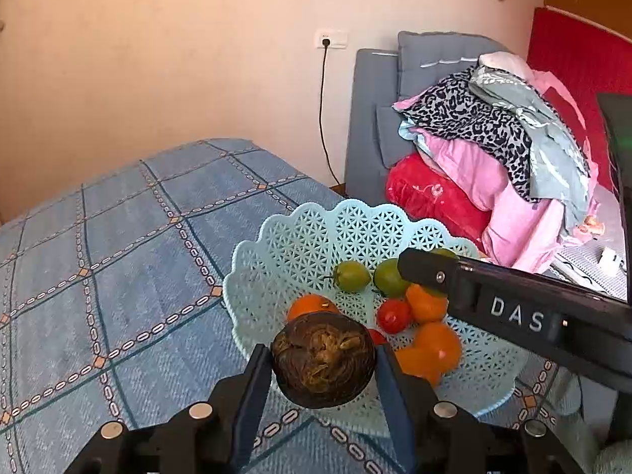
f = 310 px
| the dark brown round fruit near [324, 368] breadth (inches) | 1.5 |
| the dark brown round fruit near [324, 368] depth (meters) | 0.101 |
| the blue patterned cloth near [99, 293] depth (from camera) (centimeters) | 25.2 |
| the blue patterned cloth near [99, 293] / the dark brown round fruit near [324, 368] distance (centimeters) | 27.2 |
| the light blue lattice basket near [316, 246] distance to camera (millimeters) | 274 |
